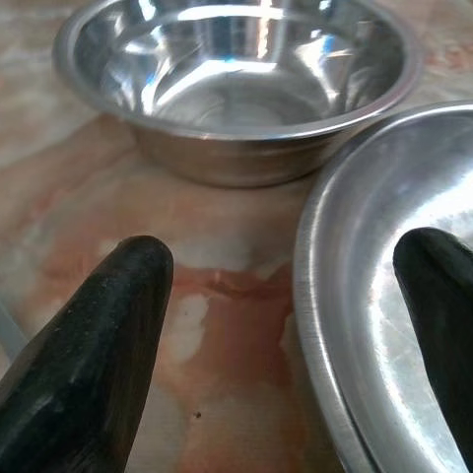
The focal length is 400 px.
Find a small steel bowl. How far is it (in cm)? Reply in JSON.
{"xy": [239, 93], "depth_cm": 20.3}
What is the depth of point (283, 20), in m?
0.203
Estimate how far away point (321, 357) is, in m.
0.095
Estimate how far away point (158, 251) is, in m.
0.090
